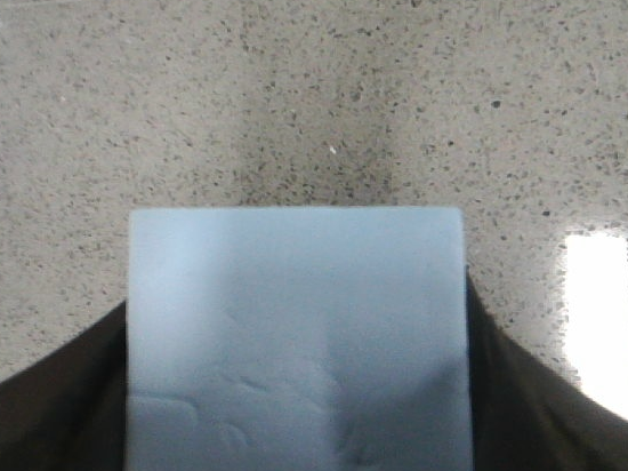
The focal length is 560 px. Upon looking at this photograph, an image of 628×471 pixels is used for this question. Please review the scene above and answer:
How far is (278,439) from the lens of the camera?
9.0cm

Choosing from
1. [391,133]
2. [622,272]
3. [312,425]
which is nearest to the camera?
[312,425]

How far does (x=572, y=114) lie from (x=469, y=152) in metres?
0.040

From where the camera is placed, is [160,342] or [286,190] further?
[286,190]

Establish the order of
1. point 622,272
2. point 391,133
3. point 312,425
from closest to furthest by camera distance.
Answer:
1. point 312,425
2. point 622,272
3. point 391,133

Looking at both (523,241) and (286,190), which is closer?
(523,241)

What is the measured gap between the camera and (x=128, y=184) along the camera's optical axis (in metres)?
0.265

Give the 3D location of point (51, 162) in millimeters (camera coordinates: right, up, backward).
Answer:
(-130, 36, -279)

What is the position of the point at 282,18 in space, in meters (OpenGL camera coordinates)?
(-0.014, 0.099, -0.253)

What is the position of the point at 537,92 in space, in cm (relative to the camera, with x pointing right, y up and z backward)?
(8.8, 5.7, -22.0)

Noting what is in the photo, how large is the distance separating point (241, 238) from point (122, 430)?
0.118 feet

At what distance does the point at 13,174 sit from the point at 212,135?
110 millimetres

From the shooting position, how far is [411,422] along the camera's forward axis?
0.296 ft

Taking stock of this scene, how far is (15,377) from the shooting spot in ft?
0.258

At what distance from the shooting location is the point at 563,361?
20.8 centimetres

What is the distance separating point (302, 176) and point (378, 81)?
52 mm

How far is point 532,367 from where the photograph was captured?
0.087 meters

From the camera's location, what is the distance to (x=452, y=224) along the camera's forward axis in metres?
0.093

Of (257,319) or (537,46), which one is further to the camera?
(537,46)

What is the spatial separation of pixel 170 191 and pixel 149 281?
172mm

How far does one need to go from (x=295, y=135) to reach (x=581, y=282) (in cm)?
12.9

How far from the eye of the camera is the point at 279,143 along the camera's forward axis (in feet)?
0.811

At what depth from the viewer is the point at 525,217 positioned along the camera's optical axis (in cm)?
21.7
